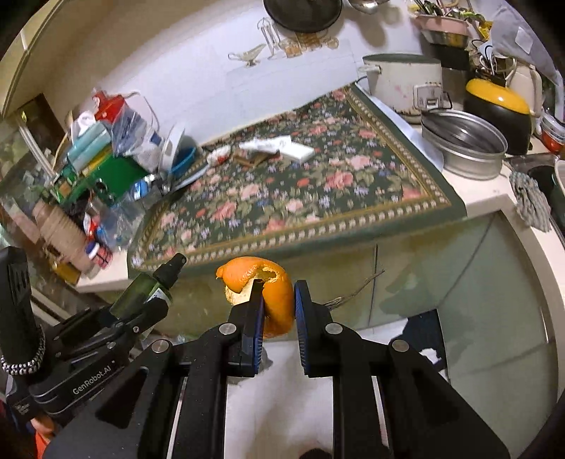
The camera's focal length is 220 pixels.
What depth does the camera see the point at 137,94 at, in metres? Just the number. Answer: 0.571
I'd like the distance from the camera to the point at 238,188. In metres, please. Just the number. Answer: 0.522
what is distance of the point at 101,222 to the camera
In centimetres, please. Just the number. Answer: 49.9
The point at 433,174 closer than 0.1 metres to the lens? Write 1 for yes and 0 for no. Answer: 0
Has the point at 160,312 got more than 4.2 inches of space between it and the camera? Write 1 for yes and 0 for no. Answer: 1
